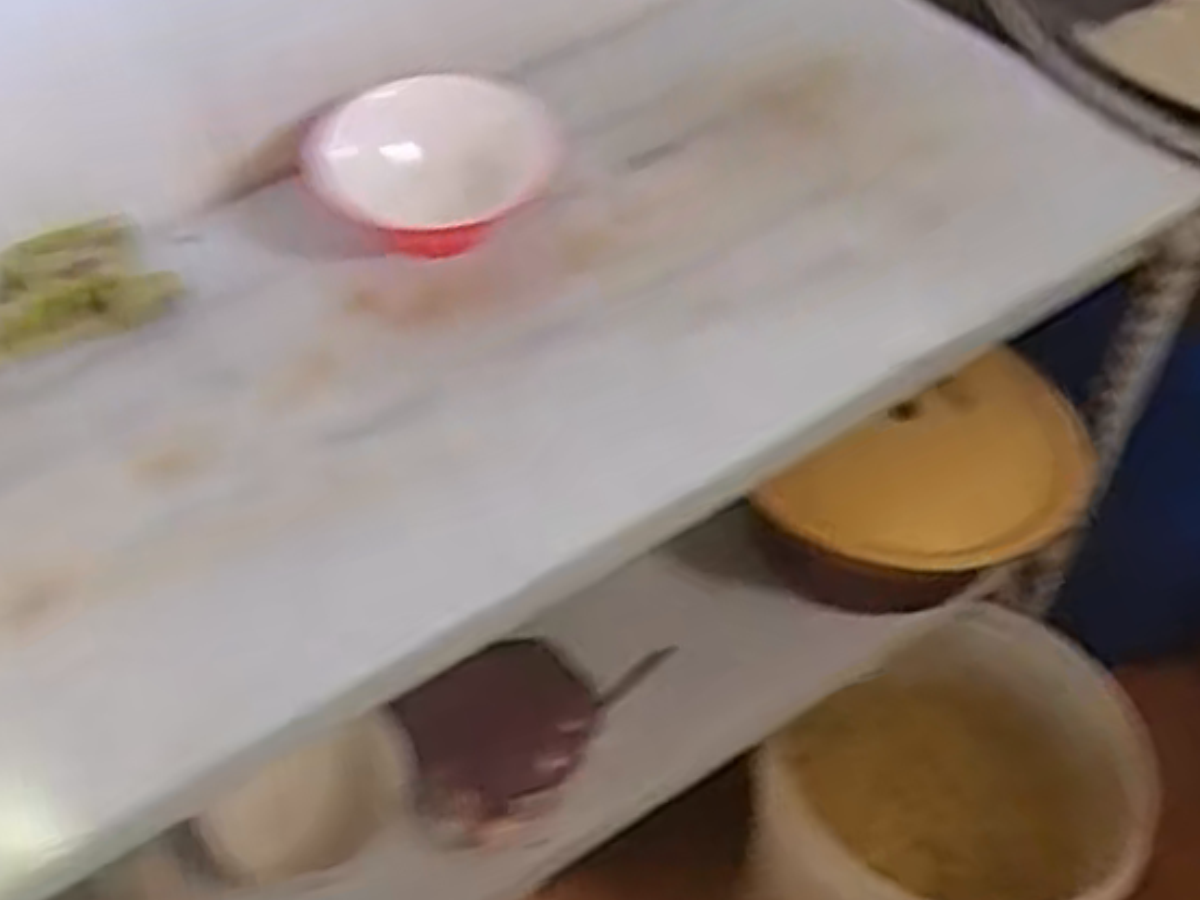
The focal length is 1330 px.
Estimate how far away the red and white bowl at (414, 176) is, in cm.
93.0
